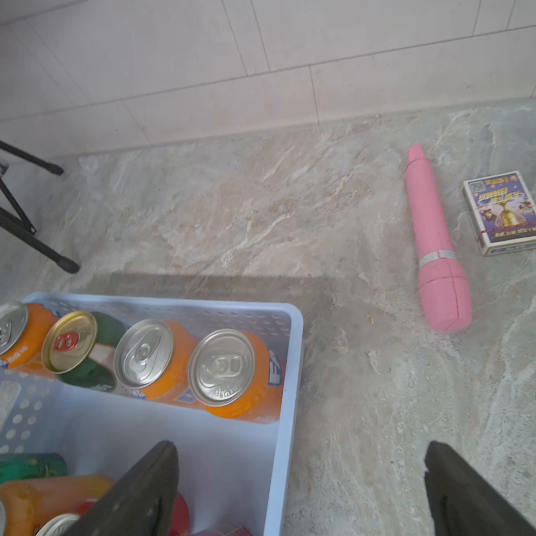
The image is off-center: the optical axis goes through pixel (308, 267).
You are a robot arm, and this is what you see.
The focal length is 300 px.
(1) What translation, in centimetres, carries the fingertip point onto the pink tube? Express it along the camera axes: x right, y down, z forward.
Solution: 14.0, -8.9, 21.6
